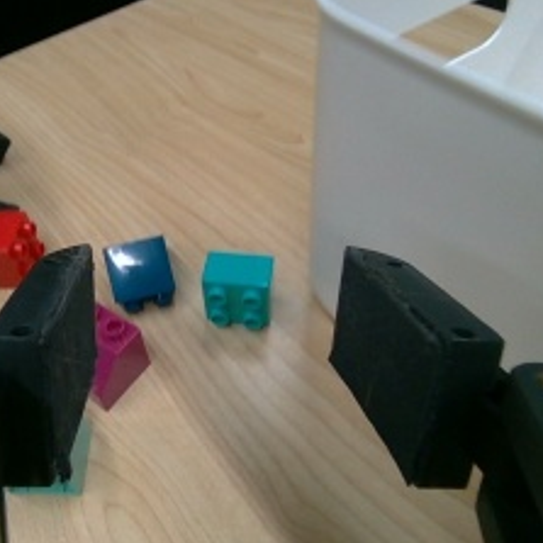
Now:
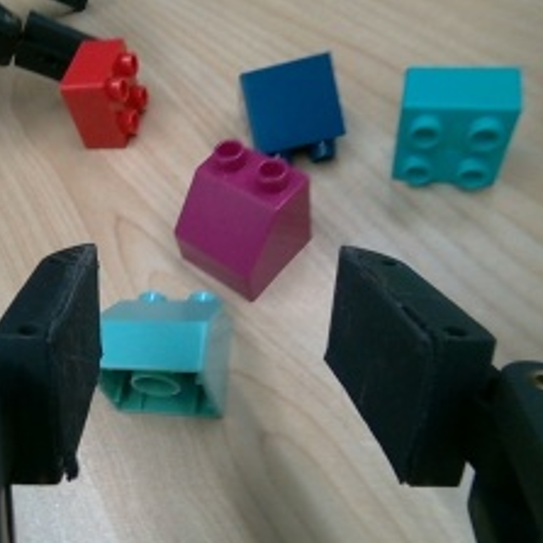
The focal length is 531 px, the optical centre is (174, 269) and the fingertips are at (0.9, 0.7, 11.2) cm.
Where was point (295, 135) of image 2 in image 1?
[142, 289]
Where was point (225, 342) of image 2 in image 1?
[87, 439]
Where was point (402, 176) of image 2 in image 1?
[212, 319]
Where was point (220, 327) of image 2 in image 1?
[85, 428]
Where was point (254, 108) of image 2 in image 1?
[113, 270]
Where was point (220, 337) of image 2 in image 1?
[85, 435]
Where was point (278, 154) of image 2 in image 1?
[132, 303]
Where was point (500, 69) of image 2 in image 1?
[262, 256]
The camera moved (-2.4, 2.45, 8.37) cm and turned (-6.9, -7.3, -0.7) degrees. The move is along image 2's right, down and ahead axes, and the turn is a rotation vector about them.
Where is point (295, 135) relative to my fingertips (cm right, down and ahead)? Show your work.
Same point in image 1: (142, 289)
Lens distortion: small
Without the rotation = (142, 289) rotated by (6.9, 7.3, 0.7) degrees = (210, 225)
Parallax in y = 225 - 135 = 90 px
Pixels from centre = 225 - 269 = -44 px
Depth = (focal length * move down - pixels from centre * move ahead) / parallax = (531 * 2.45 - (-44) * 8.37) / 90 = (1300.95 - (-368.28)) / 90 = 1669.23 / 90 = 18.5 cm
Right of the camera = (x - centre x) * depth / focal length = (295 - 174) * 18.5 / 531 = 4.2 cm
Down from the camera = (y - centre y) * depth / focal length = (135 - 269) * 18.5 / 531 = -4.7 cm
From the fingertips = (right, down, depth) - fingertips = (4.2, -4.7, 18.5) - (0.9, 0.7, 11.2) = (3.3, -5.4, 7.3) cm
Is that point where the fingertips would close? no
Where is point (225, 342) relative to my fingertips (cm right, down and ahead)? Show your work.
Same point in image 1: (87, 439)
Lens distortion: small
Without the rotation = (87, 439) rotated by (6.9, 7.3, 0.7) degrees = (155, 368)
Parallax in x = 155 - 225 = -70 px
Pixels from centre = 155 - 174 = -19 px
Depth = (focal length * move right - pixels from centre * move ahead) / parallax = (531 * (-2.4) - (-19) * 8.37) / (-70) = (-1274.4 - (-159.03)) / (-70) = -1115.37 / (-70) = 15.9 cm
Right of the camera = (x - centre x) * depth / focal length = (225 - 174) * 15.9 / 531 = 1.5 cm
Down from the camera = (y - centre y) * depth / focal length = (342 - 269) * 15.9 / 531 = 2.2 cm
From the fingertips = (right, down, depth) - fingertips = (1.5, 2.2, 15.9) - (0.9, 0.7, 11.2) = (0.6, 1.5, 4.7) cm
Is that point where the fingertips would close? no
